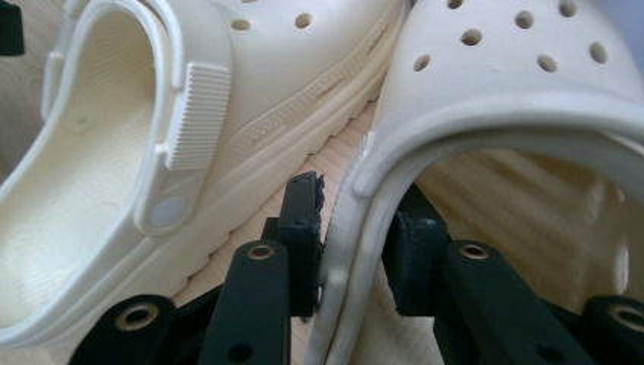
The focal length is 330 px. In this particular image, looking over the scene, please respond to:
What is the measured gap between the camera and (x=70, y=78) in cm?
14.2

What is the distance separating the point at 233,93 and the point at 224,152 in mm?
26

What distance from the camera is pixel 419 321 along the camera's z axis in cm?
13.4

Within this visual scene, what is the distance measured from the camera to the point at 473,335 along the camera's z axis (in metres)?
0.056

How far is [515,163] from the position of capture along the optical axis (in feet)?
0.520

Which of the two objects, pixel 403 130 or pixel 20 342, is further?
pixel 20 342

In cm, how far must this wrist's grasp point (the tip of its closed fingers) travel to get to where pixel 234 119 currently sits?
5.7

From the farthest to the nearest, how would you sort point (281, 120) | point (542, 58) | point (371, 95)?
point (371, 95)
point (281, 120)
point (542, 58)

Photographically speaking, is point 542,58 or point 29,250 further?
point 29,250

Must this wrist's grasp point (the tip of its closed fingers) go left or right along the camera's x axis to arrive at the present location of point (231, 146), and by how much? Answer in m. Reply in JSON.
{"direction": "left", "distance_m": 0.047}

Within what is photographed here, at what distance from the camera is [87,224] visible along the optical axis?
16.1 cm

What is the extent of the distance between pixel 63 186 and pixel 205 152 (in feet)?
0.315

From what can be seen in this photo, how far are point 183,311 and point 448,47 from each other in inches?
3.91

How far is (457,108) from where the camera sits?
0.214 feet

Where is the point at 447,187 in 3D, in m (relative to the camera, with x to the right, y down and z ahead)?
(0.063, 0.003, 0.166)

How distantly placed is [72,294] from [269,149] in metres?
0.098

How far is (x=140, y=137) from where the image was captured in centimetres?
17.4

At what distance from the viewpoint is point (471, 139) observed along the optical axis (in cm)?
7.0

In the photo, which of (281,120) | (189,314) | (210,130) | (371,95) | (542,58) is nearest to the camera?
(189,314)

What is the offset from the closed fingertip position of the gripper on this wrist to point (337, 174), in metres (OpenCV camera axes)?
(0.000, -0.011, 0.067)

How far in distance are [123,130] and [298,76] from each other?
0.325 feet

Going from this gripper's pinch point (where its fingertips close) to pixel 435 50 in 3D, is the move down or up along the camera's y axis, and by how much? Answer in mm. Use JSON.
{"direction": "up", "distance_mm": 47}

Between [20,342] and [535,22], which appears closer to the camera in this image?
[535,22]

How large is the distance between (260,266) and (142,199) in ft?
0.243

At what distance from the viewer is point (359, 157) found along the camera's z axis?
3.15 inches

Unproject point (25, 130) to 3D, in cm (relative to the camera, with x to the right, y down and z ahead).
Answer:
(-21.8, -3.8, 24.2)

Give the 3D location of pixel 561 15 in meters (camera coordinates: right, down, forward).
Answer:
(0.074, -0.051, 0.102)
